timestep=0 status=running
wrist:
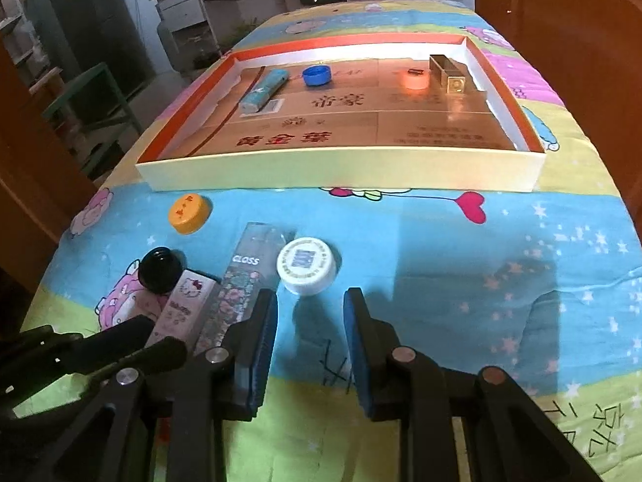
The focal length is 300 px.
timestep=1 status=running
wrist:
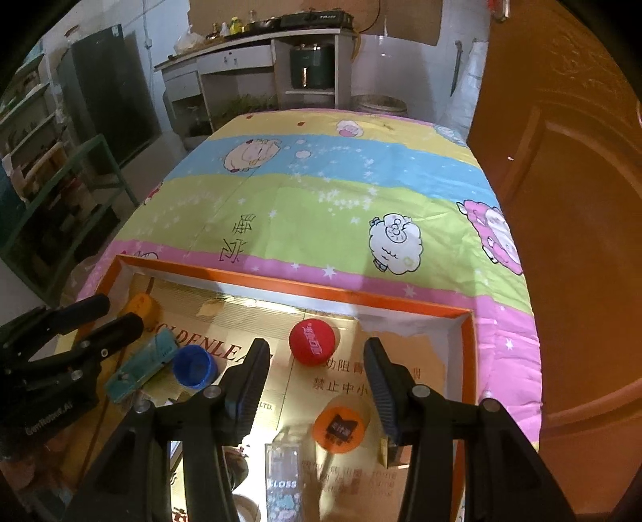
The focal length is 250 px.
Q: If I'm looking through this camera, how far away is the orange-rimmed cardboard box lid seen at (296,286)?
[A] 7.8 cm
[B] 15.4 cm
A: [B] 15.4 cm
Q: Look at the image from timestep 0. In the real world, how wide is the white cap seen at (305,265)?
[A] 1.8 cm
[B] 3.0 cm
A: [B] 3.0 cm
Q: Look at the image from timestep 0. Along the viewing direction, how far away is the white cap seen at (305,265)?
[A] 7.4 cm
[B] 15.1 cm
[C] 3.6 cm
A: [B] 15.1 cm
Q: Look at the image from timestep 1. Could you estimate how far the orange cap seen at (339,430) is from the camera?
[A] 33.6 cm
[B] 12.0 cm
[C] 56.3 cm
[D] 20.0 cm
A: [B] 12.0 cm
